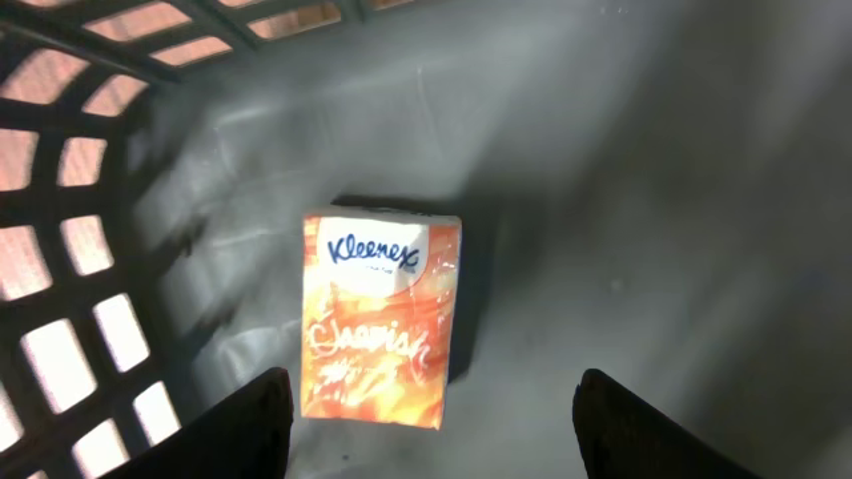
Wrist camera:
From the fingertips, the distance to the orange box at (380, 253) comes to 1.9 in.
